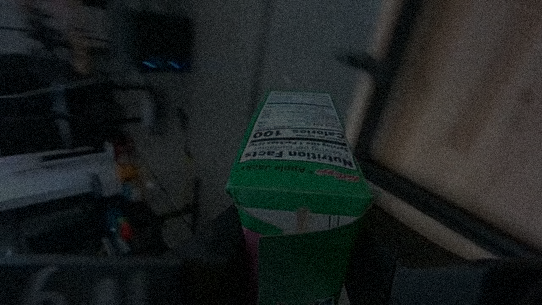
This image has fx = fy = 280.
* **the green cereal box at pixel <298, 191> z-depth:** 0.06 m.
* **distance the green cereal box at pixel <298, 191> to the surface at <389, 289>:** 0.03 m.
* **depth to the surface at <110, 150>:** 4.16 m.
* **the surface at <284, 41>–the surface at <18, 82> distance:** 2.59 m.
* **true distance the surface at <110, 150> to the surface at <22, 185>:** 1.12 m.
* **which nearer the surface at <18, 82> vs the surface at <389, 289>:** The surface at <389, 289>.
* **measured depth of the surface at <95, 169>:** 4.12 m.
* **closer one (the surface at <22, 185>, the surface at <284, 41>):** The surface at <284, 41>.
